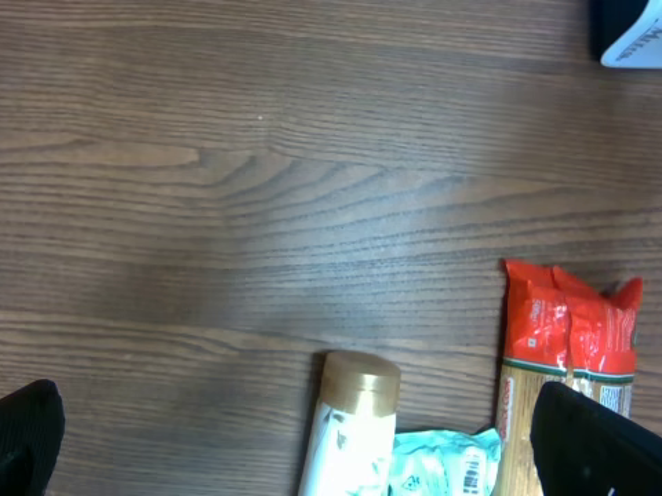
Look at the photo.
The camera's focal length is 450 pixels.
Operator: Tell which is farther away: the spot at pixel (595, 229) or the spot at pixel (106, 423).
Robot: The spot at pixel (595, 229).
Operator: camera to the spot at pixel (377, 70) distance pls
[centimeters]
Robot: 32.5 cm.
Operator: The spot at pixel (382, 116) to the spot at pixel (148, 132), how far? [centimeters]
Robot: 16.5 cm.
Operator: Give me the depth of the spot at pixel (148, 132). [centimeters]
Robot: 30.1 cm.
Operator: Distance from the spot at pixel (377, 70) to the spot at pixel (595, 229)? [centimeters]
Robot: 19.3 cm.
Operator: What distance separates the spot at pixel (71, 469) from the camera? [centimeters]
Robot: 28.2 cm.
Operator: dist the spot at pixel (71, 469) to the spot at pixel (79, 69)? [centimeters]
Robot: 27.4 cm.
Operator: From the camera, how far is the spot at pixel (382, 116)? [centimeters]
Robot: 32.3 cm.
